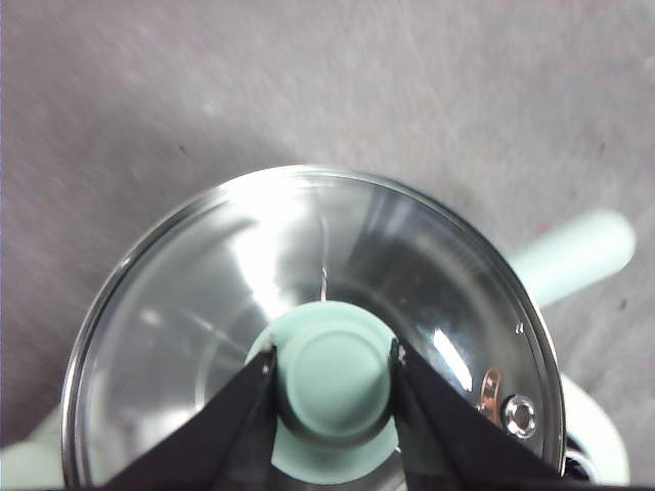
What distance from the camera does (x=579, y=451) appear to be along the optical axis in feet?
0.78

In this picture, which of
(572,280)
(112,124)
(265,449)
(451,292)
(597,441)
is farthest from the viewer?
(112,124)

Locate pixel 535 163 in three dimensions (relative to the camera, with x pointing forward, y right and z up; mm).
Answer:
(365, 157, 65)

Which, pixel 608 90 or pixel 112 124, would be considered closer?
pixel 112 124

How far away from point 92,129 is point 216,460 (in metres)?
0.33

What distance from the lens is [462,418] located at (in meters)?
0.08

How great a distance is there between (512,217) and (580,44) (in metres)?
0.18

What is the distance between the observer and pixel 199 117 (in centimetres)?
34.9

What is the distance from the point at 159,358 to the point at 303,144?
0.23 metres

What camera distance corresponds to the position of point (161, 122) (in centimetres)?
34.5

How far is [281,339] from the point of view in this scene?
0.12 metres

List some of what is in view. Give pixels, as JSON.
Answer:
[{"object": "glass lid", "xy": [307, 266]}]

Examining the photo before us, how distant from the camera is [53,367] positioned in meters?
0.29

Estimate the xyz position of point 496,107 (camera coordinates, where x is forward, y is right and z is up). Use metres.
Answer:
(0.376, 0.130, 0.112)

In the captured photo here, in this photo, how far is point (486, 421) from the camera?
82 mm

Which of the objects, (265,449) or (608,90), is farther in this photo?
(608,90)

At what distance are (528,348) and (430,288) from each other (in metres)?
0.04

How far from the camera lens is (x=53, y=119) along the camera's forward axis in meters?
0.34
